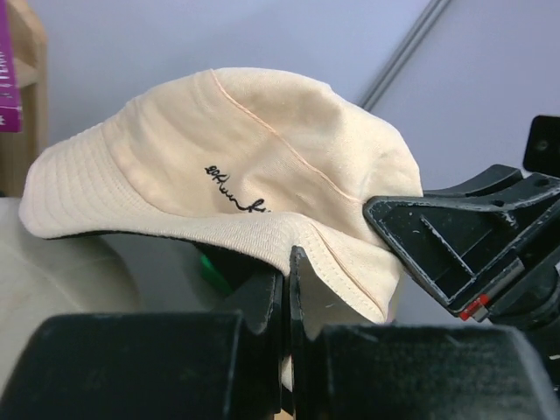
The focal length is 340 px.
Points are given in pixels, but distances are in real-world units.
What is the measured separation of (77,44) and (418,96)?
0.75 meters

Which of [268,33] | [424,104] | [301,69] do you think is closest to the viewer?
[268,33]

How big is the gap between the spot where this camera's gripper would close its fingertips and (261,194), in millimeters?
56

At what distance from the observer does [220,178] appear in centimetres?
20.0

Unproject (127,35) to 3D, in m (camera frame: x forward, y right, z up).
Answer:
(0.511, -0.238, 0.264)

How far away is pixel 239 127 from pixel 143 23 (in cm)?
42.8

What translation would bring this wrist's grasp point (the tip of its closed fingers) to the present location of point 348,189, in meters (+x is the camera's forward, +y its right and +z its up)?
(0.037, 0.034, 0.031)

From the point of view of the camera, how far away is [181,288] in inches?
28.23

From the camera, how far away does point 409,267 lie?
7.97 inches

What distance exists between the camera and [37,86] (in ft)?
1.10

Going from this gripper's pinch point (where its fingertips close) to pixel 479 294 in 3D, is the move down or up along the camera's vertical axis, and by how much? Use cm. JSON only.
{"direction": "down", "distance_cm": 3.0}

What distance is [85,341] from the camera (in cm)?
3.3

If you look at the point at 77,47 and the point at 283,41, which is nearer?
the point at 77,47

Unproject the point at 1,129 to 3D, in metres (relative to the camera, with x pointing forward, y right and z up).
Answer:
(0.235, -0.197, 0.056)

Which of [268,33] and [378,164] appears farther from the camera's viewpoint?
[268,33]

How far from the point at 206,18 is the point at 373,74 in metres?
0.51

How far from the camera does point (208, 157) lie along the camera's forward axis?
0.668 feet

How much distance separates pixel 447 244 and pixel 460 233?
1.3 cm

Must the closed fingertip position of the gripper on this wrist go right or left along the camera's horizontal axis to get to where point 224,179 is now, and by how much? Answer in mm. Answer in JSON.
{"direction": "left", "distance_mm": 36}

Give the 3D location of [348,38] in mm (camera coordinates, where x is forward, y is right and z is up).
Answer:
(752, 142, 380)

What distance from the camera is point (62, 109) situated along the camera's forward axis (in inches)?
21.60

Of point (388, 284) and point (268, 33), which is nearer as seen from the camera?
point (388, 284)

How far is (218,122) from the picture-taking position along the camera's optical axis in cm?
20.1

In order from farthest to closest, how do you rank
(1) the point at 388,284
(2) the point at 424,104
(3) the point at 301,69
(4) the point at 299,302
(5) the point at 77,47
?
(2) the point at 424,104
(3) the point at 301,69
(5) the point at 77,47
(1) the point at 388,284
(4) the point at 299,302

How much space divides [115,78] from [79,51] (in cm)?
6.6

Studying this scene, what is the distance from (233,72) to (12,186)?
396 millimetres

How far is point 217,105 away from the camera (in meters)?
0.20
